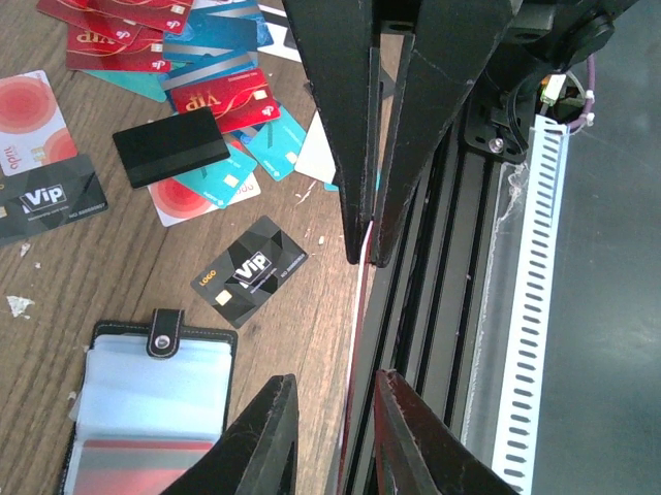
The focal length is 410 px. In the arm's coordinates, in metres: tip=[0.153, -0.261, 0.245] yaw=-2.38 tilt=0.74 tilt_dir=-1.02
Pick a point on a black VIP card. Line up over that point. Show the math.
Black VIP card: at (262, 258)
Spot straight below the gripper: (281, 377)
Error right in the image: about -0.019 m
Error up in the image: about 0.096 m
Image right, in the arm's axes = (cos(yaw), sin(yaw)) = (cos(-2.38), sin(-2.38)) = (-0.724, -0.690)
Image up, in the arm's axes = (-sin(yaw), cos(yaw)) = (0.690, -0.724)
Move = error right * image right + error up * image up = -0.019 * (-0.724, -0.690) + 0.096 * (0.690, -0.724) = (0.080, -0.056) m
Target = tip + move = (0.153, -0.261) + (0.080, -0.056) = (0.233, -0.317) m
Distance to move = sqrt(0.080^2 + (-0.056)^2) = 0.098 m
Already lined up (within 0.02 m)? 0.098 >= 0.02, so no
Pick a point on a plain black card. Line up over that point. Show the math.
Plain black card: at (159, 150)
Spot straight below the gripper: (281, 377)
Error right in the image: about -0.111 m
Error up in the image: about 0.187 m
Image right, in the arm's axes = (cos(yaw), sin(yaw)) = (cos(-2.38), sin(-2.38)) = (-0.724, -0.690)
Image up, in the arm's axes = (-sin(yaw), cos(yaw)) = (0.690, -0.724)
Move = error right * image right + error up * image up = -0.111 * (-0.724, -0.690) + 0.187 * (0.690, -0.724) = (0.209, -0.059) m
Target = tip + move = (0.153, -0.261) + (0.209, -0.059) = (0.362, -0.320) m
Distance to move = sqrt(0.209^2 + (-0.059)^2) = 0.217 m
Already lined up (within 0.02 m)? 0.217 >= 0.02, so no
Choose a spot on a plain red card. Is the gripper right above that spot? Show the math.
Plain red card: at (122, 31)
Spot straight below the gripper: (281, 377)
Error right in the image: about -0.155 m
Error up in the image: about 0.301 m
Image right, in the arm's axes = (cos(yaw), sin(yaw)) = (cos(-2.38), sin(-2.38)) = (-0.724, -0.690)
Image up, in the arm's axes = (-sin(yaw), cos(yaw)) = (0.690, -0.724)
Move = error right * image right + error up * image up = -0.155 * (-0.724, -0.690) + 0.301 * (0.690, -0.724) = (0.320, -0.111) m
Target = tip + move = (0.153, -0.261) + (0.320, -0.111) = (0.473, -0.372) m
Distance to move = sqrt(0.320^2 + (-0.111)^2) = 0.339 m
Lined up (within 0.02 m)? 0.339 >= 0.02, so no
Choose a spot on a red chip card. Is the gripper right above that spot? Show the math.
Red chip card: at (240, 98)
Spot straight below the gripper: (281, 377)
Error right in the image: about -0.046 m
Error up in the image: about 0.244 m
Image right, in the arm's axes = (cos(yaw), sin(yaw)) = (cos(-2.38), sin(-2.38)) = (-0.724, -0.690)
Image up, in the arm's axes = (-sin(yaw), cos(yaw)) = (0.690, -0.724)
Move = error right * image right + error up * image up = -0.046 * (-0.724, -0.690) + 0.244 * (0.690, -0.724) = (0.202, -0.145) m
Target = tip + move = (0.153, -0.261) + (0.202, -0.145) = (0.355, -0.406) m
Distance to move = sqrt(0.202^2 + (-0.145)^2) = 0.249 m
Lined up (within 0.02 m)? 0.249 >= 0.02, so no
